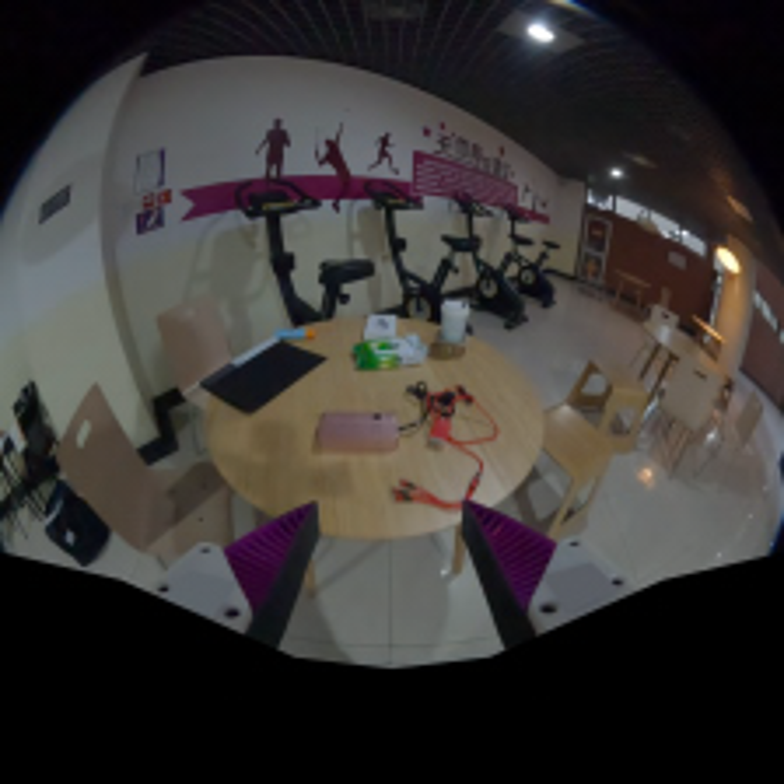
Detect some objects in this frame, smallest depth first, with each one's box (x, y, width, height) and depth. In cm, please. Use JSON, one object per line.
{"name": "red cable", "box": [392, 388, 108, 123], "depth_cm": 52.2}
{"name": "pink rectangular box", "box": [315, 413, 84, 39], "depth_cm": 60.1}
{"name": "black mat", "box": [200, 343, 126, 70], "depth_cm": 78.5}
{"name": "white cup", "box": [441, 301, 28, 42], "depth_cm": 88.9}
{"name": "wooden chair", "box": [542, 402, 70, 137], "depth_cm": 115.4}
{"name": "wooden chair", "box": [158, 298, 73, 157], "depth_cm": 131.4}
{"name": "wooden chair", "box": [567, 360, 81, 95], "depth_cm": 146.2}
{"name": "exercise bike", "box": [234, 178, 140, 148], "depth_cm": 149.4}
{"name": "exercise bike", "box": [364, 182, 94, 140], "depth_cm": 253.3}
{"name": "exercise bike", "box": [444, 192, 84, 137], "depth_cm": 340.1}
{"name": "exercise bike", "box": [500, 203, 60, 105], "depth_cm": 424.3}

